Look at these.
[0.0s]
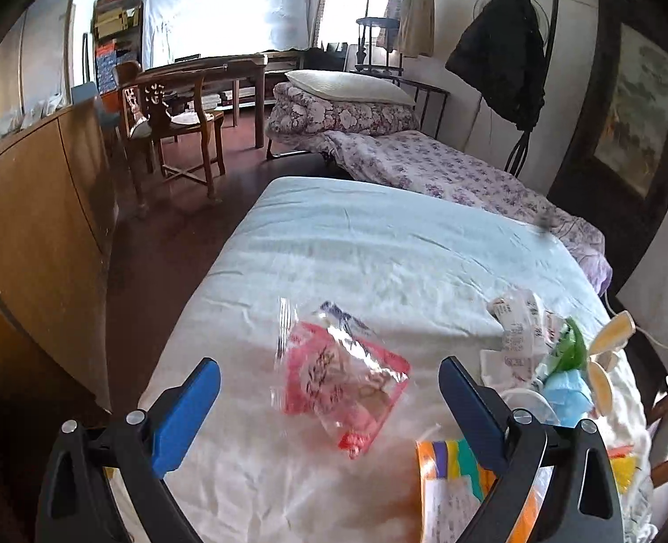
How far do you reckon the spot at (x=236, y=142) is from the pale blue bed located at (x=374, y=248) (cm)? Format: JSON {"estimate_cm": 215}
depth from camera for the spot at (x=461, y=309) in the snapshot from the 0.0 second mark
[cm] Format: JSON {"estimate_cm": 21}
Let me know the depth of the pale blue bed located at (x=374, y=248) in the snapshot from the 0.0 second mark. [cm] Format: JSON {"estimate_cm": 25}
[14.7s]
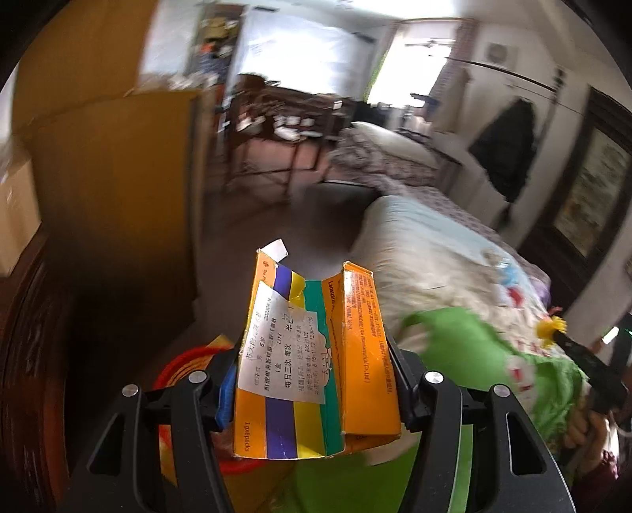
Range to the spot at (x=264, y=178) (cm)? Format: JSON {"estimate_cm": 181}
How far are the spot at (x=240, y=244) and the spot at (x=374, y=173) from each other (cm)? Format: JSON {"estimate_cm": 97}
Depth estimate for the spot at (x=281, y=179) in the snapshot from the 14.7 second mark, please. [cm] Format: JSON {"estimate_cm": 174}
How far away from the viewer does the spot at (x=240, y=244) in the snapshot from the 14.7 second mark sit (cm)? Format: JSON {"estimate_cm": 113}
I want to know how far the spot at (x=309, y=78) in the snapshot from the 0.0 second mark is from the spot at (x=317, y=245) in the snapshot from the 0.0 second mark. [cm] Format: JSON {"estimate_cm": 132}
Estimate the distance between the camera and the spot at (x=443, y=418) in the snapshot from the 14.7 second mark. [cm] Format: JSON {"estimate_cm": 6}
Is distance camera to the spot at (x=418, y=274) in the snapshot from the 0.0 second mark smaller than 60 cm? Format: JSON {"estimate": true}
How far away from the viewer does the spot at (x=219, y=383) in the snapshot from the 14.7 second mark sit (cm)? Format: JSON {"estimate_cm": 7}
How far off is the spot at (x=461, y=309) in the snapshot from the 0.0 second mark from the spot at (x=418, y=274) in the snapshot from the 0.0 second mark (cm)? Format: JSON {"estimate_cm": 5}
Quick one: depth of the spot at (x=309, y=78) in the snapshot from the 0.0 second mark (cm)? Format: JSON {"estimate_cm": 114}
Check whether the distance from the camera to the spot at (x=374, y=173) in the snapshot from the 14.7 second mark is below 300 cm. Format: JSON {"estimate": true}
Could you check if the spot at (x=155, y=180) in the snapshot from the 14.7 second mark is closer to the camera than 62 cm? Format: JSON {"estimate": true}
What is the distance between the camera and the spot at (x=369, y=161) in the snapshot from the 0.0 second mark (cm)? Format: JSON {"estimate_cm": 93}
